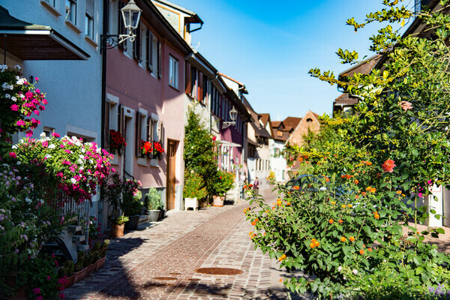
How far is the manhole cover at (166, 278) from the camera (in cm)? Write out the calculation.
Edge pixels: (153, 278), (177, 278)
Physical span ~ 36.4 cm
Apparent span = 177 - 153 = 24 px
Focal length ~ 520 px
Depth = focal length * physical span / apparent span = 520 * 36.4 / 24 = 788.7 cm
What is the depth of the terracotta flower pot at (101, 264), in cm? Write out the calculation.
Edge pixels: (105, 256), (95, 270)
Physical span ~ 27.9 cm
Apparent span = sqrt((105 - 95)**2 + (270 - 256)**2) = 17 px
Depth = focal length * physical span / apparent span = 520 * 27.9 / 17 = 853.4 cm
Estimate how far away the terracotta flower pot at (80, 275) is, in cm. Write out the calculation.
Edge pixels: (85, 268), (74, 283)
Physical span ~ 26.4 cm
Apparent span = sqrt((85 - 74)**2 + (283 - 268)**2) = 19 px
Depth = focal length * physical span / apparent span = 520 * 26.4 / 19 = 722.5 cm
